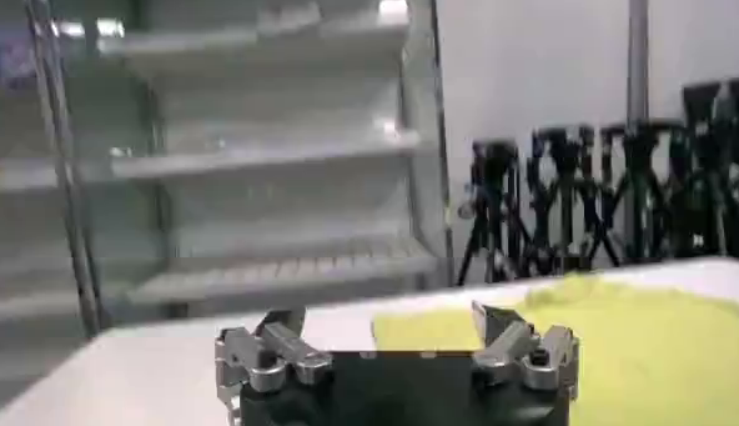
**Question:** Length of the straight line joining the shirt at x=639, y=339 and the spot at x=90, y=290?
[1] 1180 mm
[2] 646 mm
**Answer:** [1]

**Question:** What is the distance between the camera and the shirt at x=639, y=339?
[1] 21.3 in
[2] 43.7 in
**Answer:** [1]

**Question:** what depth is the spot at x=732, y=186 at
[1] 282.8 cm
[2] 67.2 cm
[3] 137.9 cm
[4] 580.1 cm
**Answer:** [3]

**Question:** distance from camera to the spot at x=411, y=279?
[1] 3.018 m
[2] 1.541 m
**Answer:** [2]

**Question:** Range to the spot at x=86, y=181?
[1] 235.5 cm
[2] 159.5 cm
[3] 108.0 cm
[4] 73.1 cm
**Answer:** [3]

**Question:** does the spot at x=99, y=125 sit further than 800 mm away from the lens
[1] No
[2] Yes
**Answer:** [2]

